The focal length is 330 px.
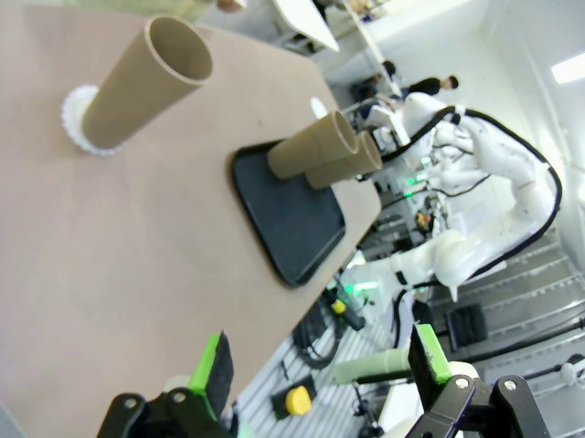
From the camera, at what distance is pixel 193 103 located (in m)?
0.506

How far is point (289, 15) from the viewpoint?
3.642 feet

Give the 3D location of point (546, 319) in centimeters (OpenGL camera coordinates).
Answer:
(338.3, -127.8, -338.1)

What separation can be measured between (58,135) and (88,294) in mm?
178

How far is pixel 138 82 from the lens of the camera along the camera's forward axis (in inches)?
10.26

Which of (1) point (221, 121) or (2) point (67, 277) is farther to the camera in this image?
(1) point (221, 121)

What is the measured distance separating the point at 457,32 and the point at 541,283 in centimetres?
372.4

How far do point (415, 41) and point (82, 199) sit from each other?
13.688ft

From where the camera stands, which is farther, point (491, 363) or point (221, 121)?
point (491, 363)

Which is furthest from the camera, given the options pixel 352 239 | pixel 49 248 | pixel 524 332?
pixel 524 332

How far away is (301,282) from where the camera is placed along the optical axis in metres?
0.594

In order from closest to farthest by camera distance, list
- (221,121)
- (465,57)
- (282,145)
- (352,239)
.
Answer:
(221,121)
(282,145)
(352,239)
(465,57)

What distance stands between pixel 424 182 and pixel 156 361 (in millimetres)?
2555

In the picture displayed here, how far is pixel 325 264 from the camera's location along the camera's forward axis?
69.8 centimetres

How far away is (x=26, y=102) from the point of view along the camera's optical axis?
26.5 centimetres

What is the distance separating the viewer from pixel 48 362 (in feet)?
0.738

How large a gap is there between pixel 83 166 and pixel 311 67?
0.930m

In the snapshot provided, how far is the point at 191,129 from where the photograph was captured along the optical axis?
1.594 ft

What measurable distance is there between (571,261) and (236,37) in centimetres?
539.9

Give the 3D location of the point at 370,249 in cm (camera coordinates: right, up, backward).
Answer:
(72.1, -23.5, -299.3)

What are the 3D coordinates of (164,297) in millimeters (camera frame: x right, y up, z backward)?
(-147, -86, -361)

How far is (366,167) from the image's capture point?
2.224 ft

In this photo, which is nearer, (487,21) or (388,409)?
(388,409)
